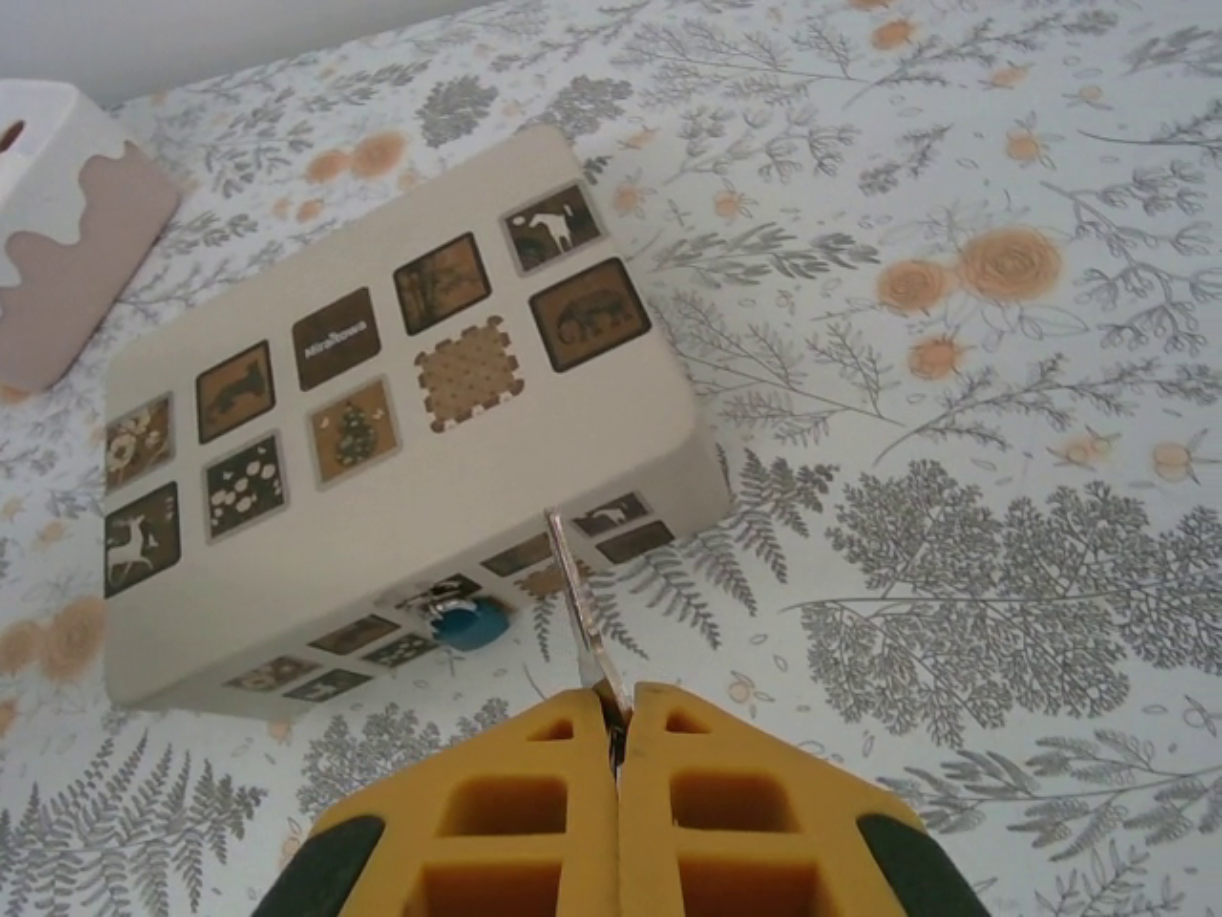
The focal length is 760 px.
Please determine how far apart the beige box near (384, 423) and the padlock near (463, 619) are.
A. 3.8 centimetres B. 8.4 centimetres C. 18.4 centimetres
B

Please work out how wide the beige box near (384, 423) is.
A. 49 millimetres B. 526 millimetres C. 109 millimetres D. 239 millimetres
D

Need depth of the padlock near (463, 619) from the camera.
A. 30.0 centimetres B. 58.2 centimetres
A

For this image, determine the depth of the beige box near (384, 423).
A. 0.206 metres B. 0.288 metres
B

